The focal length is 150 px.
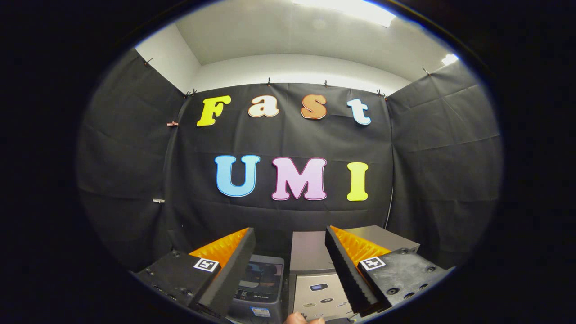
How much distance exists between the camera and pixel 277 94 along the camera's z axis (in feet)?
3.629

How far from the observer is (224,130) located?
39.86 inches

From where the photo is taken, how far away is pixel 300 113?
1.076 m

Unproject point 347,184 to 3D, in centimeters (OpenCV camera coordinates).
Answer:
(38.1, 12.6, 96.6)

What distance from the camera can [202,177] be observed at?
3.043 ft

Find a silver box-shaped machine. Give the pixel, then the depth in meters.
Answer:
[310, 256], 0.340 meters

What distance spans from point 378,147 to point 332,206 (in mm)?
642

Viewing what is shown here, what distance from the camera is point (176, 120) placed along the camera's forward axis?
3.335ft

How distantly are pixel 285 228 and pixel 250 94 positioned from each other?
1250 mm

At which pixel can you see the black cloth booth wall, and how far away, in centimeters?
[288, 216], 90.8 centimeters

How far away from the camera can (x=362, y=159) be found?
3.298ft

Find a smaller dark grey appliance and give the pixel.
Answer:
(261, 283)

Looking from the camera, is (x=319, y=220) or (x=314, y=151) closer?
(x=319, y=220)

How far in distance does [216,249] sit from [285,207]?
2.814 feet

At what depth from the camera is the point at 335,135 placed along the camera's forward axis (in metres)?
1.047

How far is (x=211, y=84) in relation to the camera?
46.78 inches

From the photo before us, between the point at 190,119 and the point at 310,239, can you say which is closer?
the point at 310,239

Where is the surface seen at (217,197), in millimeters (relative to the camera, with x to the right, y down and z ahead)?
(-515, 228, 904)

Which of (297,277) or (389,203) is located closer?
(297,277)

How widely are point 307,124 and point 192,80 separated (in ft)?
5.498
